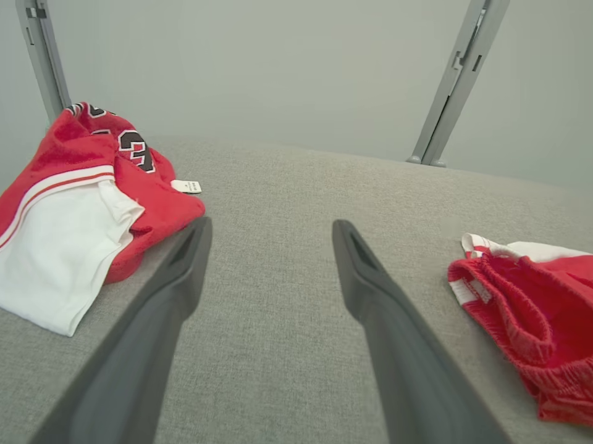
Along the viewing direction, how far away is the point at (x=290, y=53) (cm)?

About 69.4 centimeters.

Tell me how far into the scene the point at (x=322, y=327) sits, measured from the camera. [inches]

Close to 8.8 inches.

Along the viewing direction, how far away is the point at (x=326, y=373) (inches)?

Roughly 7.9 inches.

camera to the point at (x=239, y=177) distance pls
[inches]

It's 14.3 inches away.

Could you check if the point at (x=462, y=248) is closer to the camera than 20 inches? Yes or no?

yes

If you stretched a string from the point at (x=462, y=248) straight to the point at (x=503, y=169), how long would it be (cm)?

The distance is about 68.7 centimeters.

